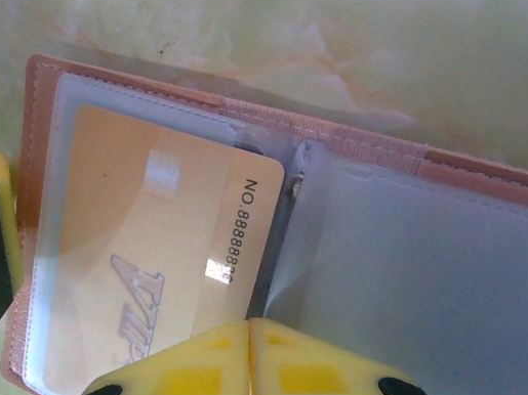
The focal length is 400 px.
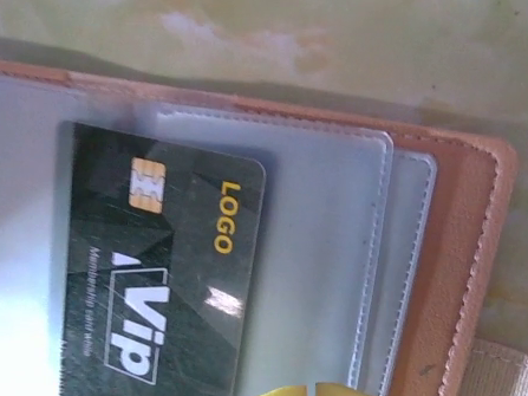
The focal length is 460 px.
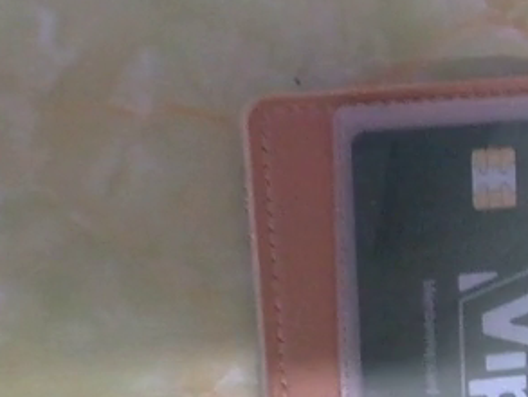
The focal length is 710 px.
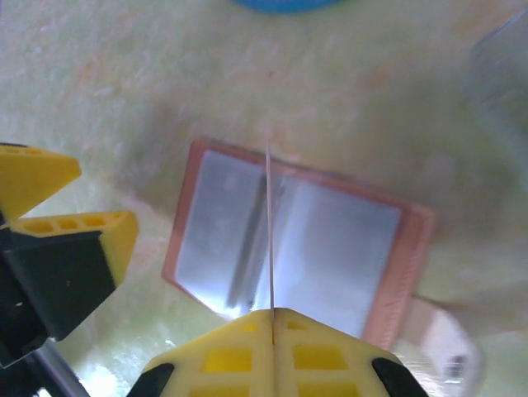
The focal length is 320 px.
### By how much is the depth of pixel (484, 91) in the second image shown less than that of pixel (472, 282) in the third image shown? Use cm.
4.4 centimetres.

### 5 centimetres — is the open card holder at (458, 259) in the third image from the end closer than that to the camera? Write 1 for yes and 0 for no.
0

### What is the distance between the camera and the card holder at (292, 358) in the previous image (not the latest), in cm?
13.8 centimetres.

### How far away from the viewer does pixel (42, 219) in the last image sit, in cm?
14.8 centimetres.

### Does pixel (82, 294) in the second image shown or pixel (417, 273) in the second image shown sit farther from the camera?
Pixel (82, 294) in the second image shown.

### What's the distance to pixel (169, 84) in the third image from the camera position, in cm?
13.2 centimetres.

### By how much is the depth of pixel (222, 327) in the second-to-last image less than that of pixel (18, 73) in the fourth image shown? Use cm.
26.6 centimetres.

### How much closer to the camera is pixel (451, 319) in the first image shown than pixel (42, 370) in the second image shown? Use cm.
4.4 centimetres.

